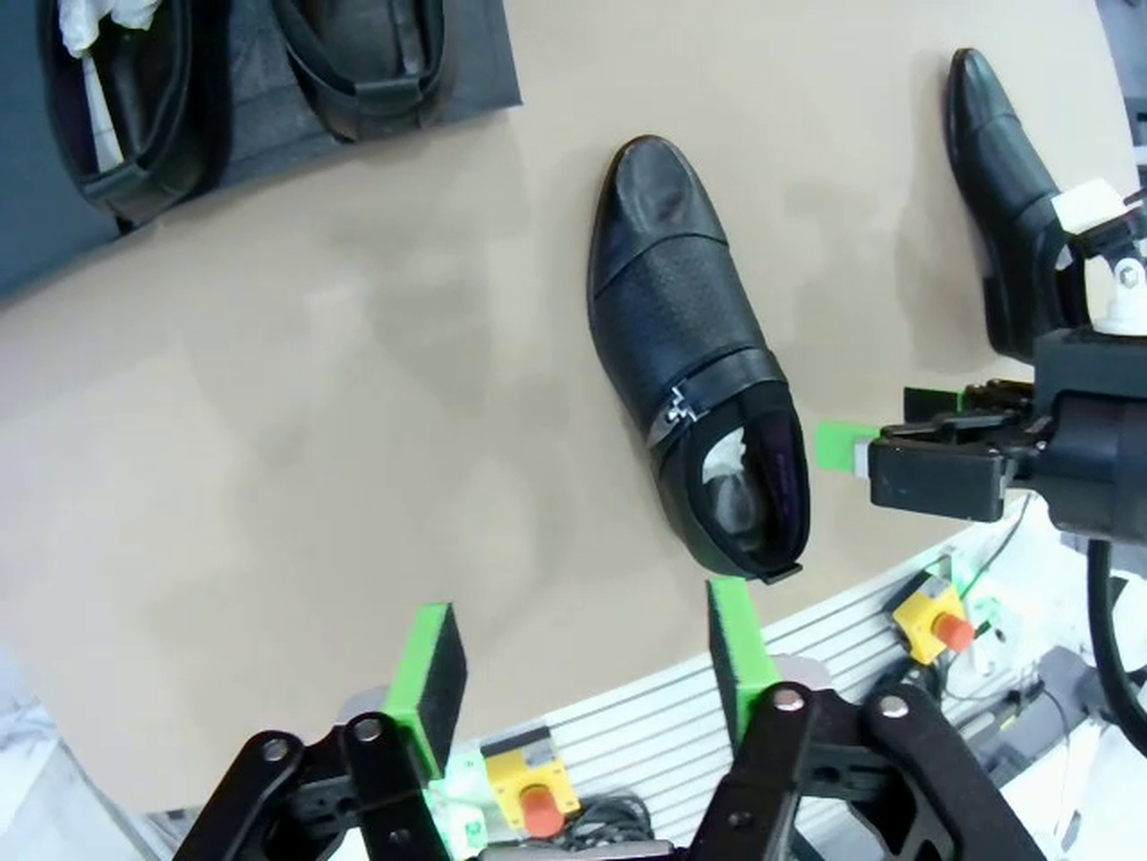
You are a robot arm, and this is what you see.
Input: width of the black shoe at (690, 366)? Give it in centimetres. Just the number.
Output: 8.9
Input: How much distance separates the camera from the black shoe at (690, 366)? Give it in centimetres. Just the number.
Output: 35.1
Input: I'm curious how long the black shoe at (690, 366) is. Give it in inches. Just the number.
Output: 10.3
